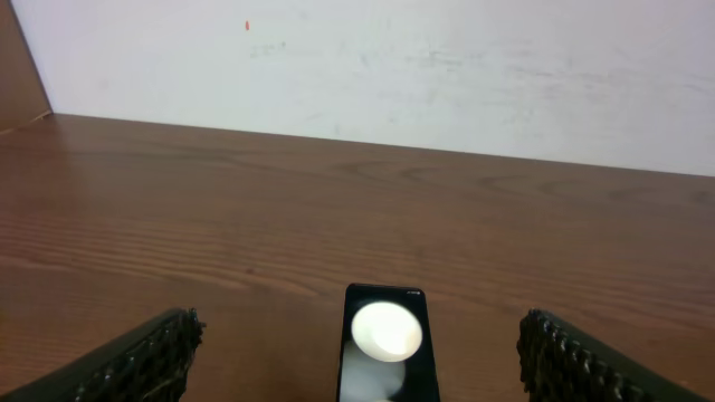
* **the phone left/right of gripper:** Right.
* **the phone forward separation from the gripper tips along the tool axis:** 107 millimeters.
